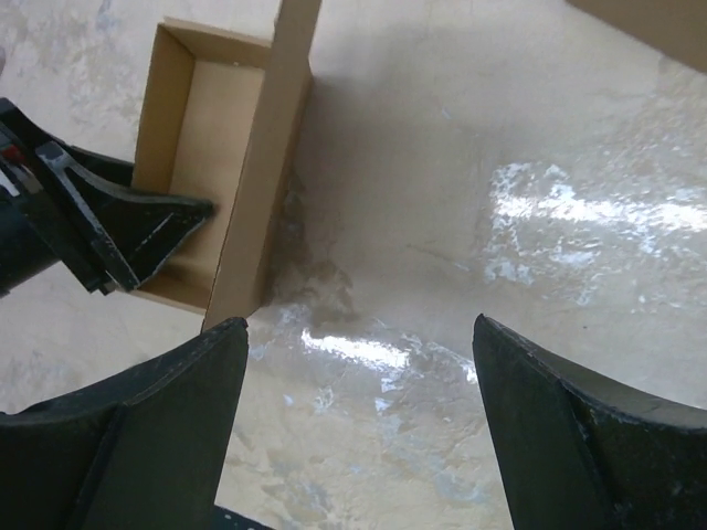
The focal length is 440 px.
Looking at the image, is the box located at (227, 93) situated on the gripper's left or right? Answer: Left.
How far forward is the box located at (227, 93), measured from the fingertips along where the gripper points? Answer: 0.217m.
